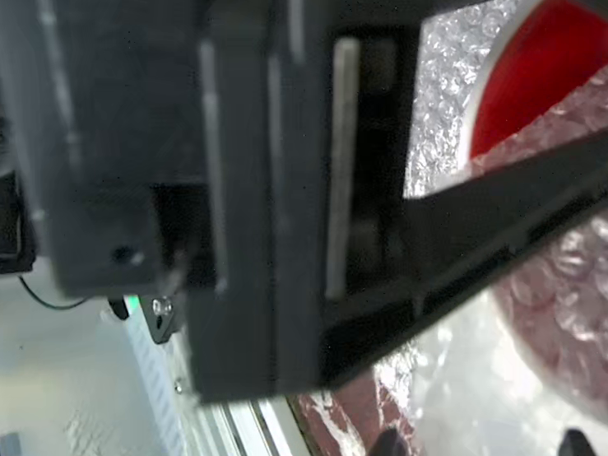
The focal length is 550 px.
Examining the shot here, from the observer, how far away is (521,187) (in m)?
0.073

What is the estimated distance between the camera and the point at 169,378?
451 millimetres

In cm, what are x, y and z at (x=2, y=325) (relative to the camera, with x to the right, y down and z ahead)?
(-33.2, 9.7, 81.6)

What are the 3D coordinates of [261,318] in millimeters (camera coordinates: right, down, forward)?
(-3, 8, 64)

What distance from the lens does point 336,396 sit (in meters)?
0.302

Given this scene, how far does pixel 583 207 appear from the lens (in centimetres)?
7.3

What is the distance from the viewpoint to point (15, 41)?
65 millimetres

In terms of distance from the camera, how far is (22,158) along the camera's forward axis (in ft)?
0.240

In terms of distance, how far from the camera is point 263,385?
0.069 meters

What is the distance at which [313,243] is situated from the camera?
2.30 inches

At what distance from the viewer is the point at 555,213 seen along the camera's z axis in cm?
7.3

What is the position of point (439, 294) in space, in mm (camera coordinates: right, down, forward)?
(18, 8, 73)
